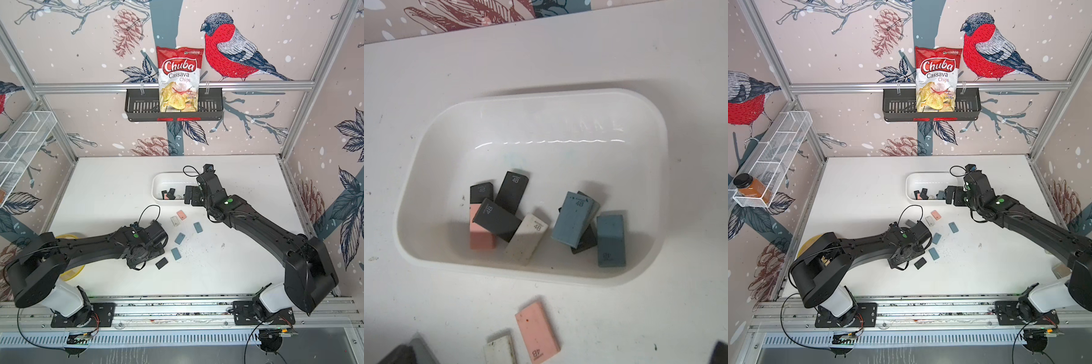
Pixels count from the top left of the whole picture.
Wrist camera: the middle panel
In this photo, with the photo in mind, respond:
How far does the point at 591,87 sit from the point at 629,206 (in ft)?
0.496

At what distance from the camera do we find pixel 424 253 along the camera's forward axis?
11.44 inches

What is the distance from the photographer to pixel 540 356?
0.256m

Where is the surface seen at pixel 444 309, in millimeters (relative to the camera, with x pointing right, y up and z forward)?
(-102, -122, 310)

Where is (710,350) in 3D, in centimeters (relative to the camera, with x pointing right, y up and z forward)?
(13.1, -12.5, 23.0)

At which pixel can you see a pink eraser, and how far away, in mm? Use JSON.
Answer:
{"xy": [538, 334], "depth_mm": 264}

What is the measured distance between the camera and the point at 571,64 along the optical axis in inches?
15.35

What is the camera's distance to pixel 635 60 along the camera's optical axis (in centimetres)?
36.2

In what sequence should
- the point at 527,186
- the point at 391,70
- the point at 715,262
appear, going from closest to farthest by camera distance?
1. the point at 715,262
2. the point at 527,186
3. the point at 391,70

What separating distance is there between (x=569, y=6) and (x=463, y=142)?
0.259 metres

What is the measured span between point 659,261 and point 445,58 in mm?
404

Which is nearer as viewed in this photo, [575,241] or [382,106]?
[575,241]

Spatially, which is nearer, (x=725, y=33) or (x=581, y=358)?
(x=581, y=358)

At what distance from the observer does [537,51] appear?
1.366 ft

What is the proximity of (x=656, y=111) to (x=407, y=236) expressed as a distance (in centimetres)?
25.1

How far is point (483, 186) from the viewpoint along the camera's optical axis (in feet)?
1.117

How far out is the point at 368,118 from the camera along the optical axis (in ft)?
1.525

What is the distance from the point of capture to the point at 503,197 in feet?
1.078
